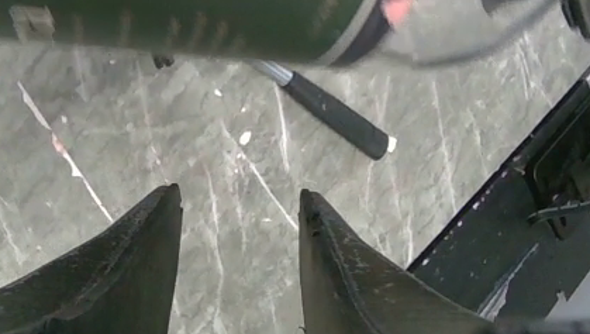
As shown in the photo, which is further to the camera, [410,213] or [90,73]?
[410,213]

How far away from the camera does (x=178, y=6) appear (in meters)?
0.095

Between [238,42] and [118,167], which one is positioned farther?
[118,167]

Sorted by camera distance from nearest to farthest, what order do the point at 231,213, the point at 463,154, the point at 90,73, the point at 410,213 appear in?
the point at 90,73 < the point at 231,213 < the point at 410,213 < the point at 463,154

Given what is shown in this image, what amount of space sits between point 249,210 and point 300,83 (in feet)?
0.249

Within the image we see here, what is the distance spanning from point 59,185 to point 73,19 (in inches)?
7.77

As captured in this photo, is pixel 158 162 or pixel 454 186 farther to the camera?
pixel 454 186

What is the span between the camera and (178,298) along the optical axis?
12.14 inches

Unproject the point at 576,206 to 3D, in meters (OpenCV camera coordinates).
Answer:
(0.217, 0.030, 0.482)

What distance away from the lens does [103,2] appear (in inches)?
3.64

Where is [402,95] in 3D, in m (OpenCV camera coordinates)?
(0.069, -0.047, 0.397)

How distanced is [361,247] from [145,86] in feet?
0.712

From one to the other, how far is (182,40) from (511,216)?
1.317 feet

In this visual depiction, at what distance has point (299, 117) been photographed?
1.150 ft

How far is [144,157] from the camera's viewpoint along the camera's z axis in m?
0.298

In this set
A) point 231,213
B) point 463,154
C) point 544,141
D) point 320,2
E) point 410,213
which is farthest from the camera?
point 544,141

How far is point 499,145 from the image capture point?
1.483 ft

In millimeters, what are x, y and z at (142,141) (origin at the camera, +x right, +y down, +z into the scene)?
(-75, -13, 297)

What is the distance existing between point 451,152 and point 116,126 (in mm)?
235

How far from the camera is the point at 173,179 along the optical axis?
307 mm

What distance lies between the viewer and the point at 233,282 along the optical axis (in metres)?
0.326

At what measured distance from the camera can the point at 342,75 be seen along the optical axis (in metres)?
0.371
